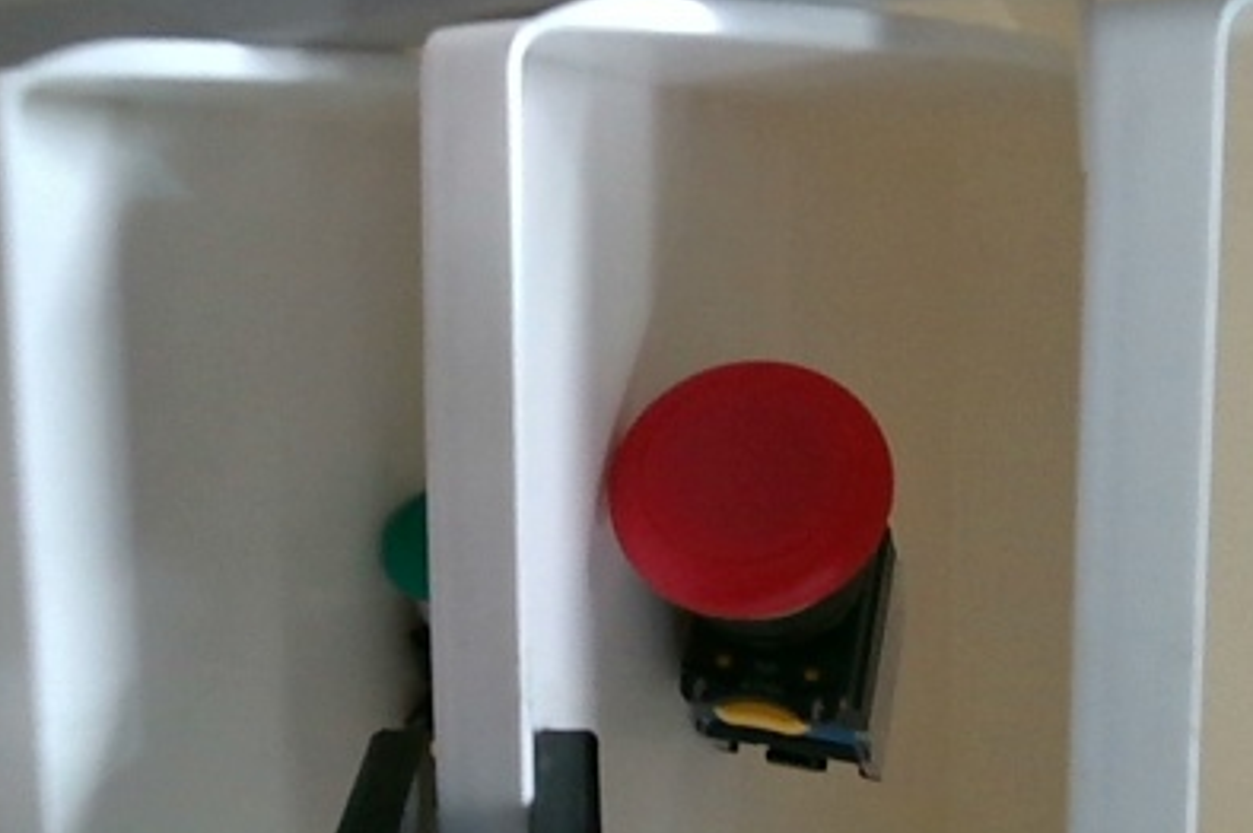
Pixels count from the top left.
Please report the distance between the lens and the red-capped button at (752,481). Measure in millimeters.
175 millimeters
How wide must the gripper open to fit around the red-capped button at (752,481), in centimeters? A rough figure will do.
4 centimeters
